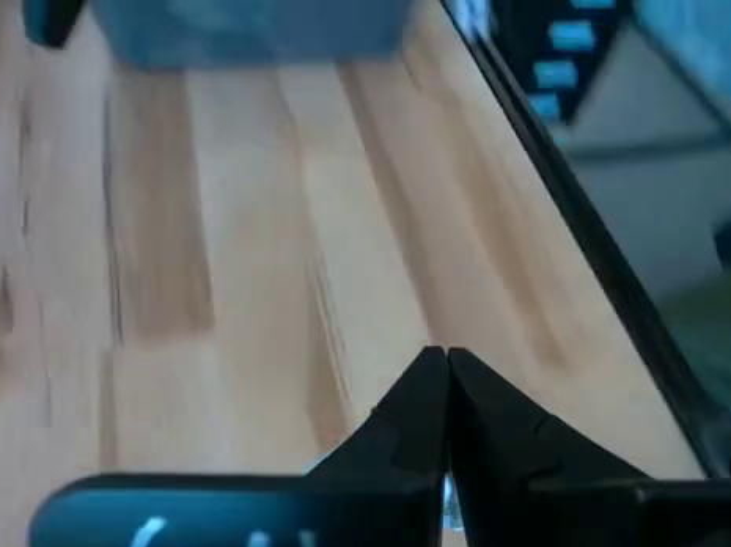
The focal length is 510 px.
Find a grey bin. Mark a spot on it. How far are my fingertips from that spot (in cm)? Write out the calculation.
Where the fingertips would meet: pixel (453, 378), depth ~ 11.0 cm
Grey bin: pixel (170, 33), depth ~ 27.2 cm
Ahead = object depth - fingertip depth = 27.2 - 11.0 = 16.2 cm
Right of the fingertips ~ -13.7 cm
Down from the fingertips ~ -15.7 cm
Straight-line distance = sqrt(ahead**2 + right**2 + down**2) = sqrt(16.2**2 + (-13.7)**2 + (-15.7)**2) = 26.4 cm
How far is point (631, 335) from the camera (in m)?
0.232
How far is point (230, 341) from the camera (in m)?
0.201
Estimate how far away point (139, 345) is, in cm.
19.5
